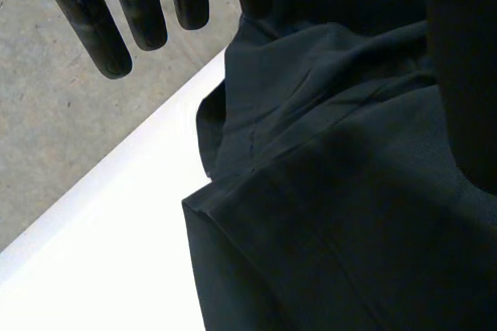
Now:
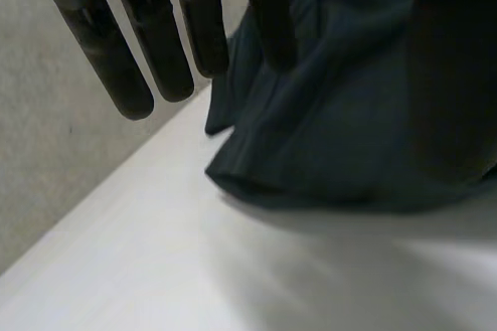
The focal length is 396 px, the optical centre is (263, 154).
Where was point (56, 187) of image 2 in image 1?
[56, 163]
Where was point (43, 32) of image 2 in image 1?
[39, 1]
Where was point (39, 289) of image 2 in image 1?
[39, 264]
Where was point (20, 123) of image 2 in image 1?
[17, 96]
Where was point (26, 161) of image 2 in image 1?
[24, 136]
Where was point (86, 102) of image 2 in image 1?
[84, 75]
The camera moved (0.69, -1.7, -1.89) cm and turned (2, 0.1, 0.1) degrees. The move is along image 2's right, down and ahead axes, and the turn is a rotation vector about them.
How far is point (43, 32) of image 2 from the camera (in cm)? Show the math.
In image 1: (39, 1)
Lens distortion: small
Without the rotation = (39, 1) rotated by (-2, -0.1, -0.1) degrees = (41, 17)
Disparity in y = 17 - 32 = -15 px
Pixels from centre = 17 - 154 = -137 px
Depth = (focal length * move down - pixels from centre * move ahead) / disparity = (396 * (-1.7) - (-137) * (-1.89)) / (-15) = (-673.2 - 258.93) / (-15) = -932.13 / (-15) = 62.1 cm
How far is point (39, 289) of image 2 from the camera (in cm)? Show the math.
In image 1: (39, 264)
Lens distortion: small
Without the rotation = (39, 264) rotated by (-2, -0.1, -0.1) degrees = (36, 280)
Disparity in y = 280 - 289 = -9 px, too small to triangulate
Estimated depth: about 47.2 cm
